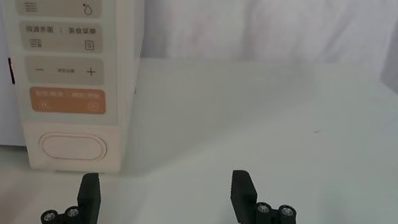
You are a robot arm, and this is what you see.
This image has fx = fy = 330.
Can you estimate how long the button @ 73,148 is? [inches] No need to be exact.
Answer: 2 in
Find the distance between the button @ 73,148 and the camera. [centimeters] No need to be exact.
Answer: 28 cm
